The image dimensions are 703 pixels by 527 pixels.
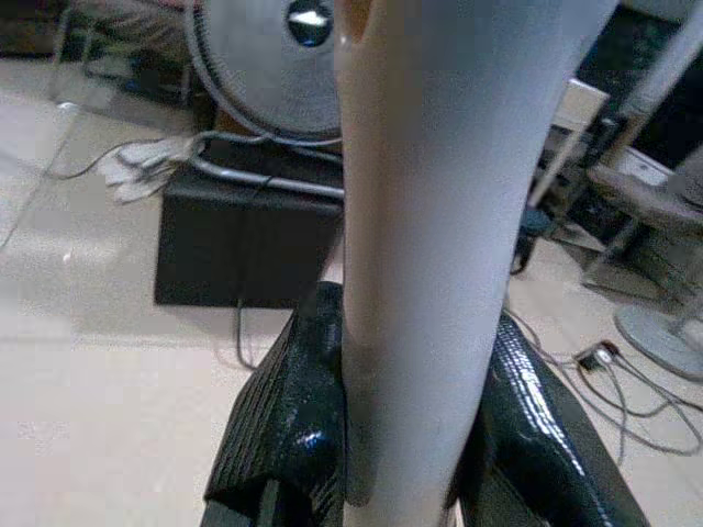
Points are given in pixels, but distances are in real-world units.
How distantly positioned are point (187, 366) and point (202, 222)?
0.277 meters

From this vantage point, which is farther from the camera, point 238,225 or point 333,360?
point 238,225

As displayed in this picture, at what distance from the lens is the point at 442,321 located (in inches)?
2.23

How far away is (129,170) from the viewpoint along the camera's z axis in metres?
1.257

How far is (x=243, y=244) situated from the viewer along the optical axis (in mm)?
912

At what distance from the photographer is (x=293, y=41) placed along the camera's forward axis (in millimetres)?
832

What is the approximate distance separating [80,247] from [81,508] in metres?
0.581

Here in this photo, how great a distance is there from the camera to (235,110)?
0.857 meters

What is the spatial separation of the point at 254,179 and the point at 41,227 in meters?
0.538

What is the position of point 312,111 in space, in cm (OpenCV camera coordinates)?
(-8.4, -30.6, 88.5)

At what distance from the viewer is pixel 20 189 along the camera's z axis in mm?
1093

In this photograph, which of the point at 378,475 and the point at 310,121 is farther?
the point at 310,121

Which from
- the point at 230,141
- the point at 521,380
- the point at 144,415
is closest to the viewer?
the point at 521,380

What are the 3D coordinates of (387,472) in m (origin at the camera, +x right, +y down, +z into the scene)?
(0.005, 0.031, 0.067)

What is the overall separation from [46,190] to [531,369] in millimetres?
1345

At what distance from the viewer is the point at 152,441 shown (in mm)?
740

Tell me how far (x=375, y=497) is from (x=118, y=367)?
34.54 inches

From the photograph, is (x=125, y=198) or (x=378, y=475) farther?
(x=125, y=198)

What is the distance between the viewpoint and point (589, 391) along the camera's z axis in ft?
3.910

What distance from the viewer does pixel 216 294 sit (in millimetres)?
975

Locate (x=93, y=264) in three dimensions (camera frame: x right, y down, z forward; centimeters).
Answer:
(-57.3, -0.5, 98.0)

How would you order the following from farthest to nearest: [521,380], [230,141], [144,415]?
1. [230,141]
2. [144,415]
3. [521,380]
